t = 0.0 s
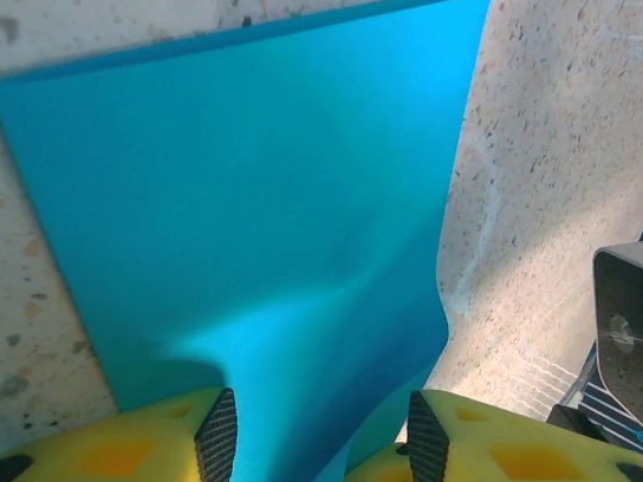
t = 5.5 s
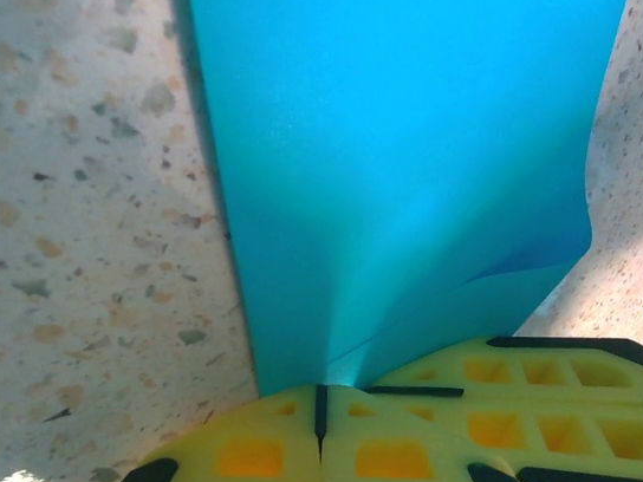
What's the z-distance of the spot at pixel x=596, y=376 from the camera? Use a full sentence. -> The spot at pixel x=596, y=376 is at a depth of 10.5 cm.
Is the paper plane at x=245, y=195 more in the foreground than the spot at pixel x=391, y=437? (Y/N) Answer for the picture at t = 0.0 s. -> Y
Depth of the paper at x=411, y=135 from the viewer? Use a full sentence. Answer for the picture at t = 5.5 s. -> The paper at x=411, y=135 lies at roughly 7.6 cm from the camera.
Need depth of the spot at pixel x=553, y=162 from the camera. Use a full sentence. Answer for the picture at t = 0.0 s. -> From the look of it, the spot at pixel x=553, y=162 is 19.1 cm from the camera.
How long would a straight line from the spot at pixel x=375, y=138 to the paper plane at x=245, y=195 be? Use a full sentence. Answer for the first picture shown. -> As the crow flies, the spot at pixel x=375, y=138 to the paper plane at x=245, y=195 is 3.4 cm.
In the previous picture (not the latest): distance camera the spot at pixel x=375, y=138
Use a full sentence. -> From where the picture was taken, the spot at pixel x=375, y=138 is about 9.7 cm away.
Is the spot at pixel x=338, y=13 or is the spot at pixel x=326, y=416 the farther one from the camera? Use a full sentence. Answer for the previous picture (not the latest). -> Of the spot at pixel x=338, y=13 and the spot at pixel x=326, y=416, the more distant from the viewpoint is the spot at pixel x=326, y=416.
